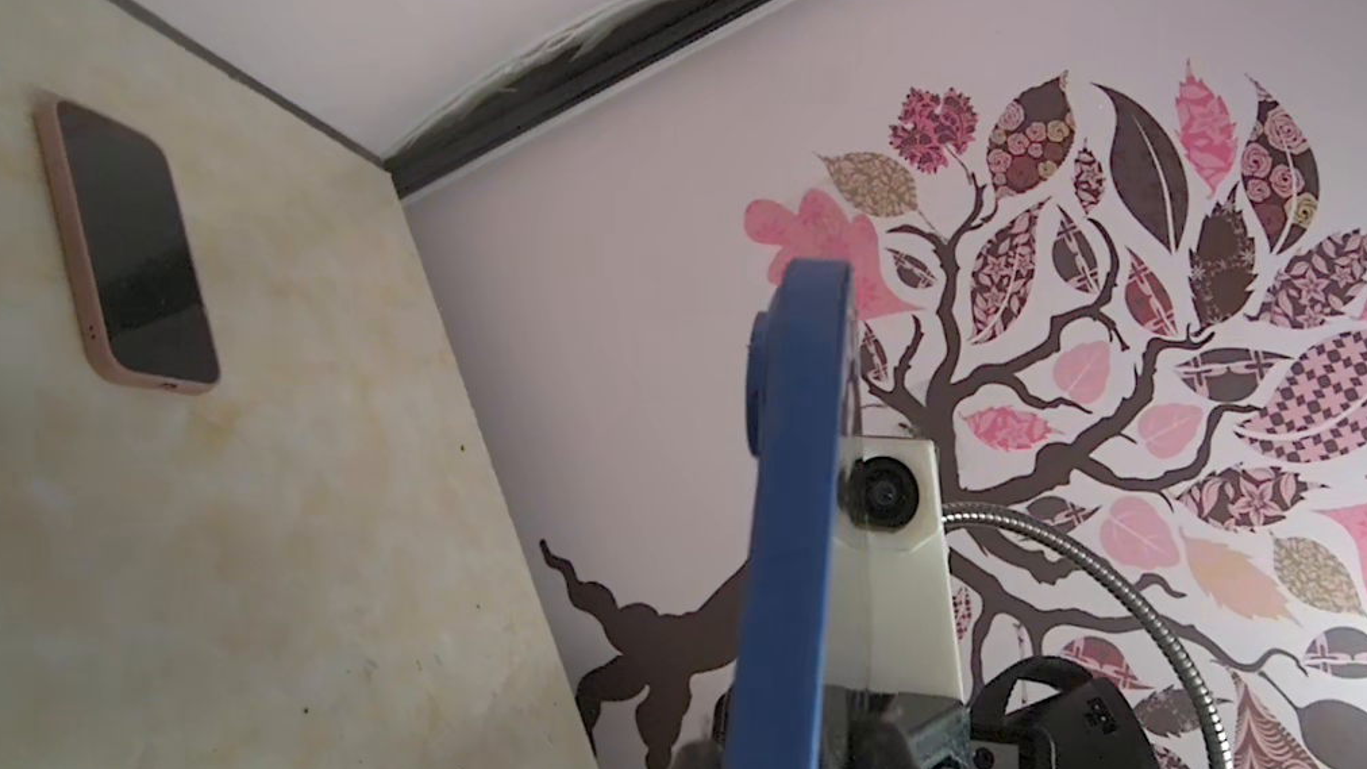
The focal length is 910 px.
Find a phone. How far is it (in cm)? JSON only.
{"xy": [133, 279], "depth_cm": 45.6}
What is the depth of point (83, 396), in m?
0.407
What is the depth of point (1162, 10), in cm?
87.4
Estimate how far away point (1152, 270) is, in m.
0.821
